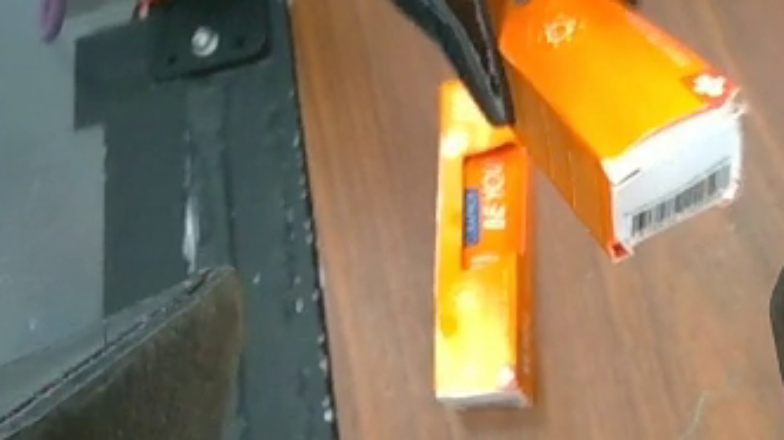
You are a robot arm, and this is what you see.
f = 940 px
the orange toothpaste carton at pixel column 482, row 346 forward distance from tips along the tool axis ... 12 centimeters
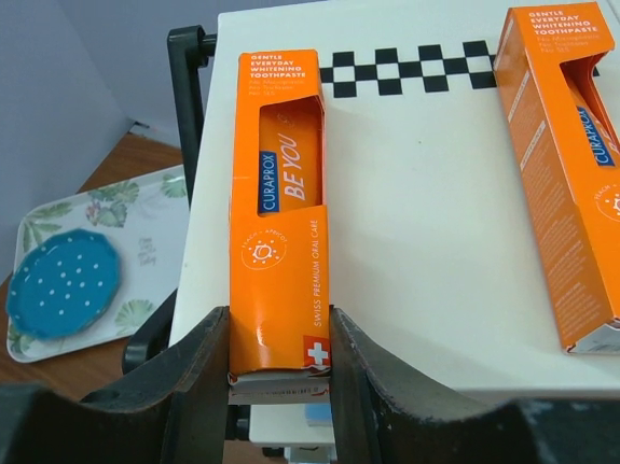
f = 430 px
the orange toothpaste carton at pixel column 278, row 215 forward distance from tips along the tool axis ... 3 centimeters
